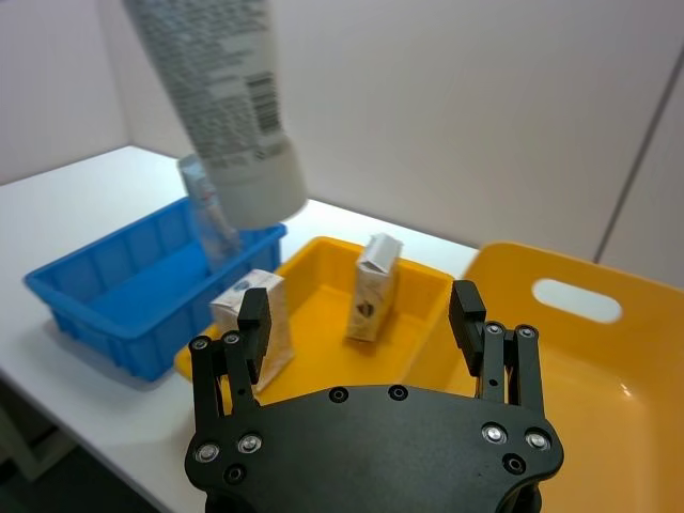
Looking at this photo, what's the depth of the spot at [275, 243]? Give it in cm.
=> Roughly 52.7 cm.
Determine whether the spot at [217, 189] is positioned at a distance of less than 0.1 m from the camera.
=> Nope.
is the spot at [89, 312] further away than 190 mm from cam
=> Yep.
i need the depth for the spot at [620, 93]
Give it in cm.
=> The camera is 45.3 cm from the spot at [620, 93].
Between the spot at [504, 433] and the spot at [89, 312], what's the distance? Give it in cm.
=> approx 40.7 cm
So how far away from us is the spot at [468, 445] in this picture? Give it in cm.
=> That's 10.4 cm.
